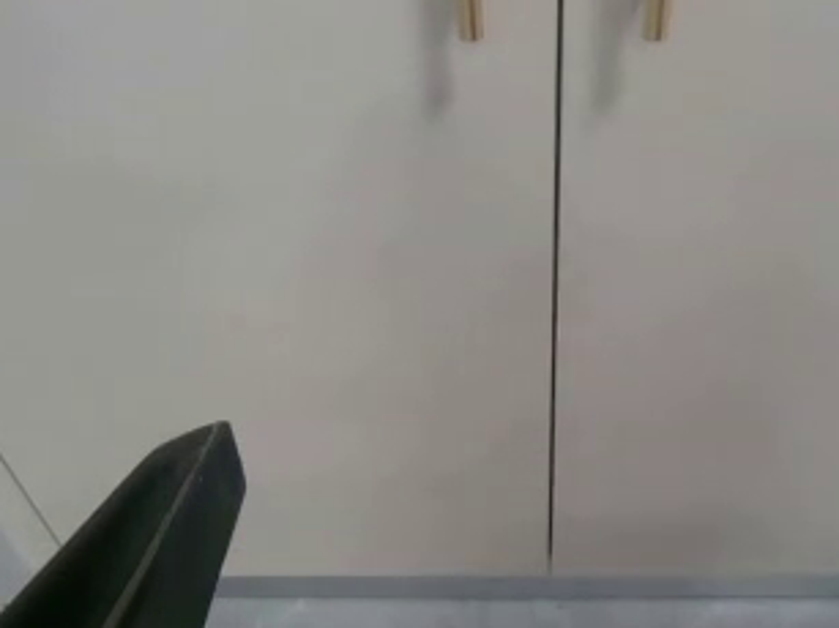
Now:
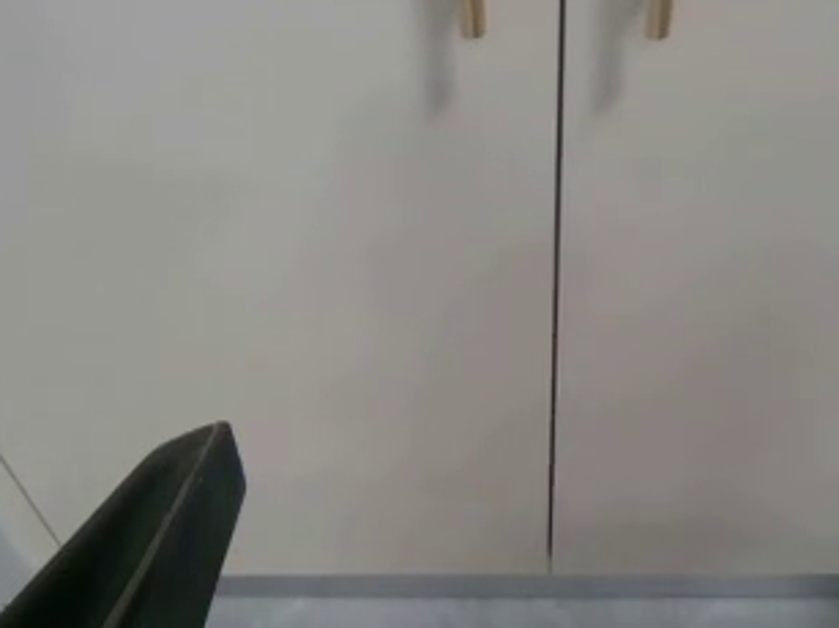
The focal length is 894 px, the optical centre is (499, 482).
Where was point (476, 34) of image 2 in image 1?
[474, 37]
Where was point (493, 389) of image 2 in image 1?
[492, 391]
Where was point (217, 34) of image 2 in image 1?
[217, 38]
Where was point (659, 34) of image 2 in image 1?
[656, 36]
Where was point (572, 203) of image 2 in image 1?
[571, 206]
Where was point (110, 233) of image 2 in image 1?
[111, 236]
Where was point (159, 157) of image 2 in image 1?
[160, 160]
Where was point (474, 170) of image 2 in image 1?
[473, 173]
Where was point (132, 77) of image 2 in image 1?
[132, 82]
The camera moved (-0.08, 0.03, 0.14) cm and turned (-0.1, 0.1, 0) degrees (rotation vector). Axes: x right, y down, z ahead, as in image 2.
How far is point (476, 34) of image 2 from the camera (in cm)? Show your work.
In image 1: (474, 37)
Lens distortion: small
Corrected for the turn = (474, 37) rotated by (0.1, -0.1, 0) degrees = (472, 35)
Disparity in x = 472 - 476 = -4 px, too small to triangulate
Depth by eye: about 37.3 cm
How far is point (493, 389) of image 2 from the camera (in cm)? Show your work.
In image 1: (492, 391)
Lens distortion: small
Corrected for the turn = (492, 391) rotated by (0.1, -0.1, 0) degrees = (490, 389)
Disparity in x = 490 - 493 = -3 px, too small to triangulate
Depth by eye: about 55.2 cm
